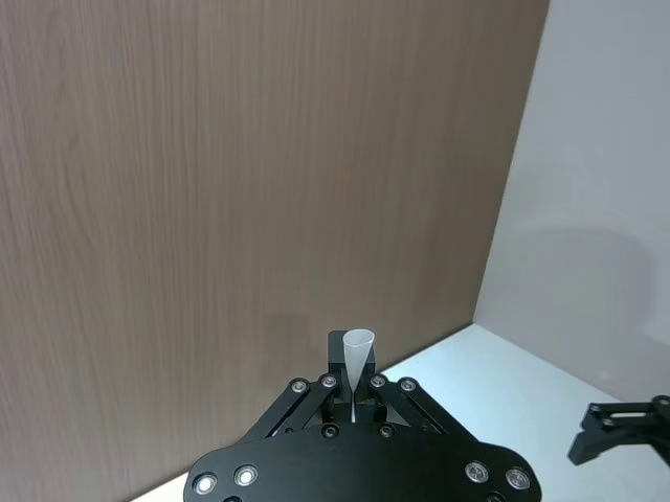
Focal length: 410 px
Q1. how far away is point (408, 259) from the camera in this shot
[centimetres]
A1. Roughly 63.8 centimeters.

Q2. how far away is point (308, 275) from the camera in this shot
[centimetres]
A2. Roughly 50.6 centimeters.

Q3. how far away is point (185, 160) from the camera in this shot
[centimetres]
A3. Roughly 35.7 centimeters.

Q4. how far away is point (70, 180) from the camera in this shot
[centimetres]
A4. Roughly 30.5 centimeters.

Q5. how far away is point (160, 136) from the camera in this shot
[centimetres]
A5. Roughly 33.6 centimeters.

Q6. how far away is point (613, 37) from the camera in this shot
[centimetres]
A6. Roughly 57.7 centimeters.

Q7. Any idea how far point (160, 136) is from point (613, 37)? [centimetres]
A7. Roughly 62.6 centimeters.

